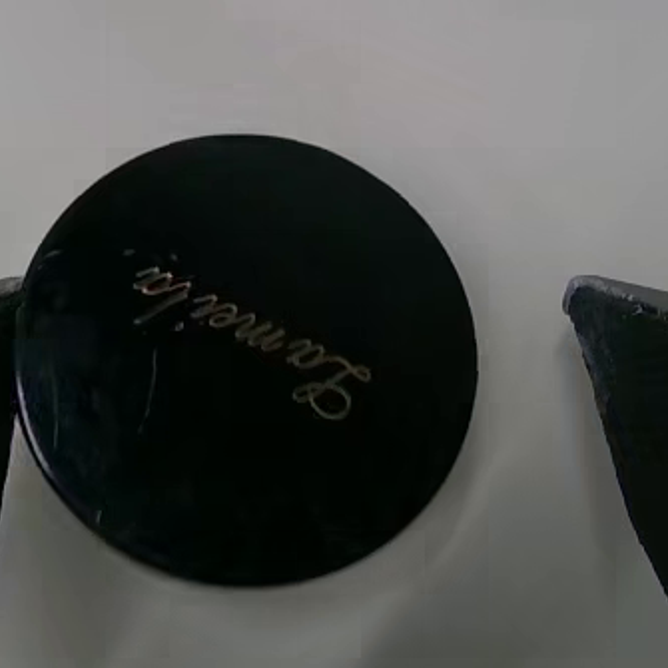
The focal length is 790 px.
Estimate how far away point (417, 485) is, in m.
0.083
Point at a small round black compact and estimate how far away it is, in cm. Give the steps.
Position in the image: (248, 343)
Endpoints: (16, 360), (475, 360)
Span in the image = 475 - 16 = 459 px
Actual span: about 5.0 cm
Distance from the camera = focal length * actual span / span in the image = 790 * 5.0 / 459 = 8.6 cm
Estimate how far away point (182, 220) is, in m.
0.090
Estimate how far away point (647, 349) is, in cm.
8.2
